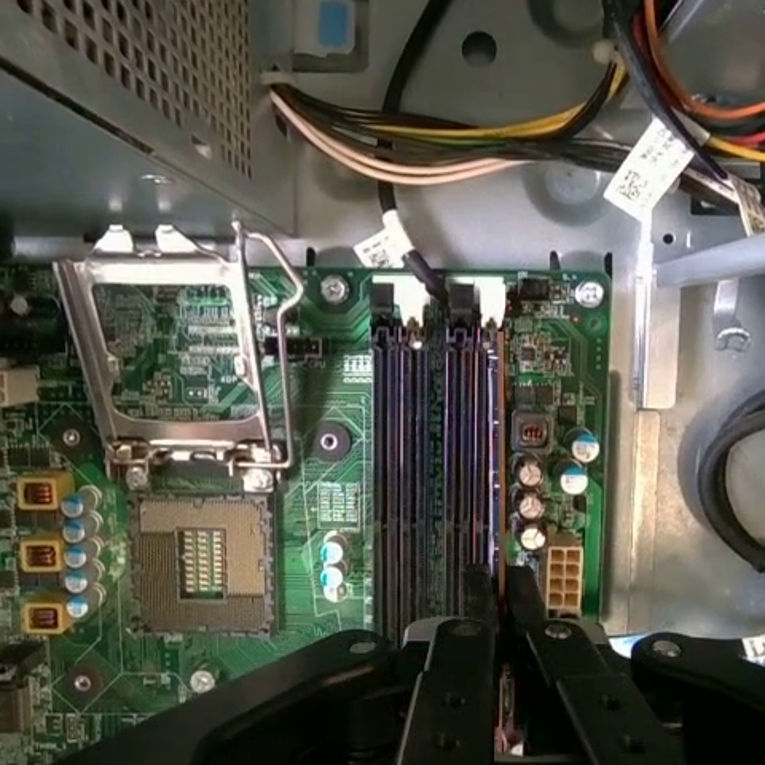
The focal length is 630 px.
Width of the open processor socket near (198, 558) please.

Just about 4.1 centimetres.

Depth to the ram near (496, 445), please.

Roughly 17.3 centimetres from the viewpoint.

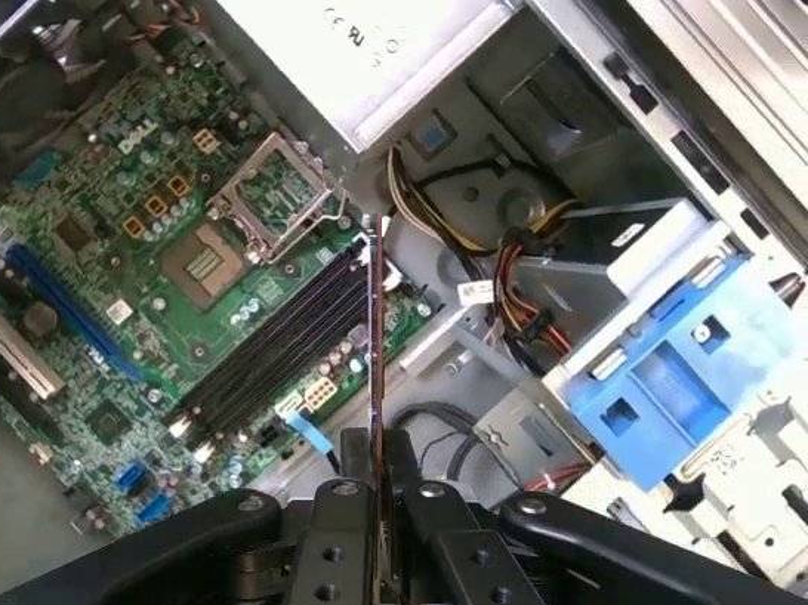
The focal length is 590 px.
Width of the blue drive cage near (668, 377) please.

Just about 4.5 centimetres.

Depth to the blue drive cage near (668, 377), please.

Roughly 21.2 centimetres from the viewpoint.

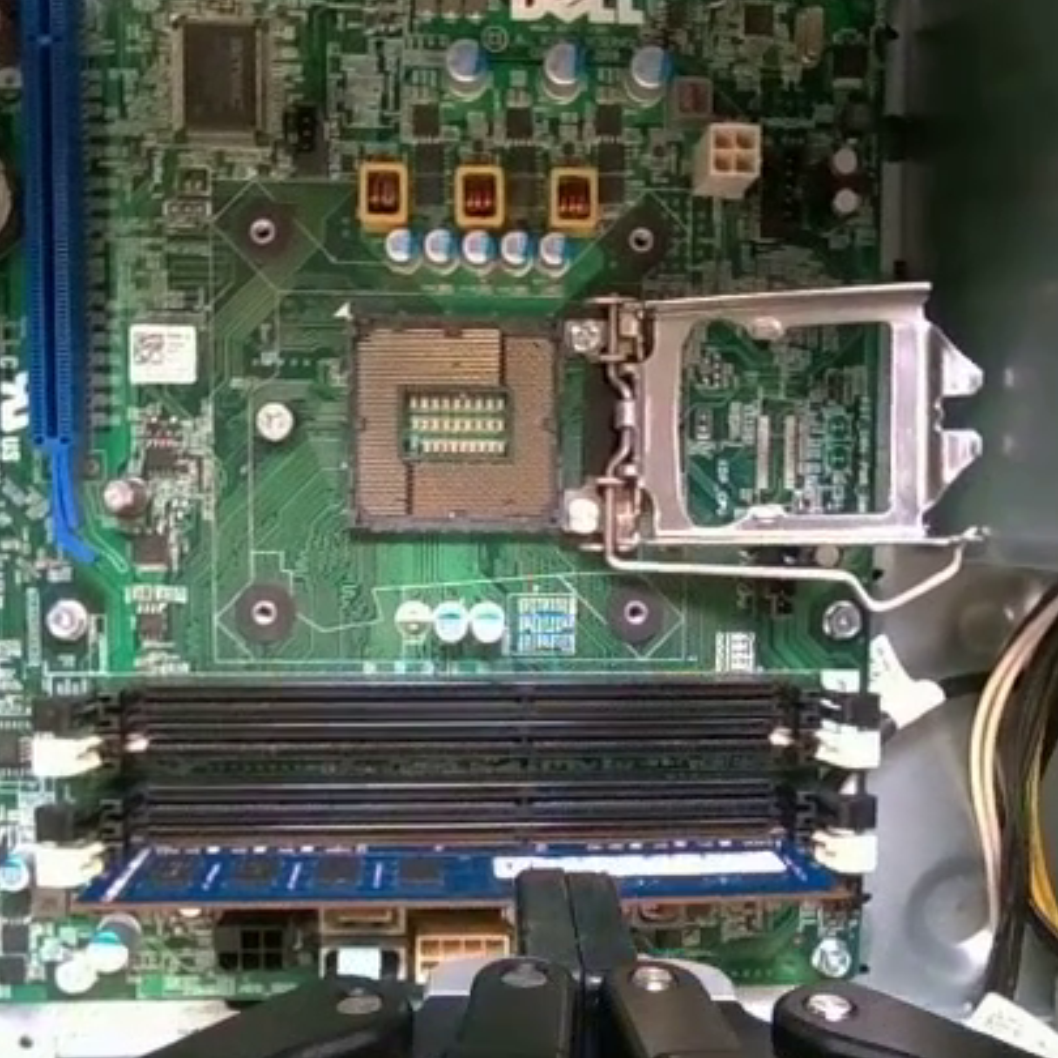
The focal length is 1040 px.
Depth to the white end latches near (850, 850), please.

Roughly 19.9 centimetres from the viewpoint.

